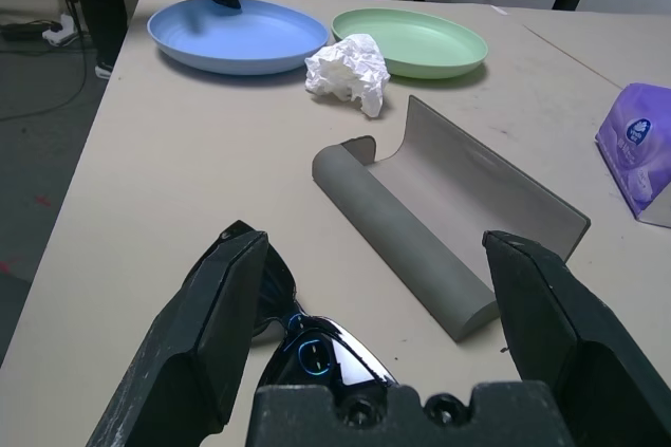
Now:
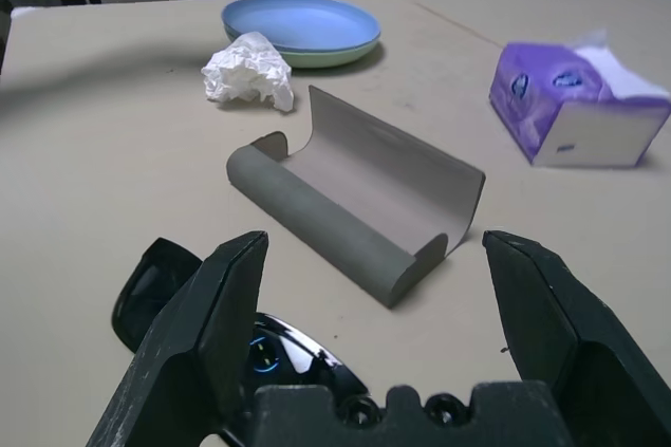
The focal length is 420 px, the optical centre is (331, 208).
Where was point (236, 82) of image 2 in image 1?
[334, 78]
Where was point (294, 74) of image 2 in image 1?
[393, 81]
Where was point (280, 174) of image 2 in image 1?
[365, 180]
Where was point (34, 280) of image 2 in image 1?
[120, 237]
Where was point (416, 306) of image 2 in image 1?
[487, 347]
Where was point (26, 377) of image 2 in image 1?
[99, 328]
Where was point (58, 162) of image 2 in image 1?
[158, 130]
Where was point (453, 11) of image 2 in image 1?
[567, 41]
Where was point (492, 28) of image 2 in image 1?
[609, 64]
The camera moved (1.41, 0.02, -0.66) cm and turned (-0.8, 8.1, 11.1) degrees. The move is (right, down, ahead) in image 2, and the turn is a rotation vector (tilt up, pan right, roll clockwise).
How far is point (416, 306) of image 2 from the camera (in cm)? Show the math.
In image 1: (487, 347)
Lens distortion: small
Without the rotation = (487, 347) rotated by (0.8, -8.1, -11.1) degrees = (444, 309)
Parallax in x = 444 − 416 = 28 px
Pixels from centre = 444 − 331 = 113 px
Depth = (focal length × move right − pixels from centre × move ahead) ÷ parallax = (420 × 1.41 − 113 × (-0.66)) ÷ 28 = (592.2 − (-74.58)) ÷ 28 = 666.78 ÷ 28 = 23.8 cm
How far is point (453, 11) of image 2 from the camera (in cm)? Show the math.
In image 1: (567, 41)
Lens distortion: small
Without the rotation = (567, 41) rotated by (0.8, -8.1, -11.1) degrees = (462, 10)
Parallax in x = 462 − 453 = 9 px, too small to triangulate
Depth ≈ 68.5 cm
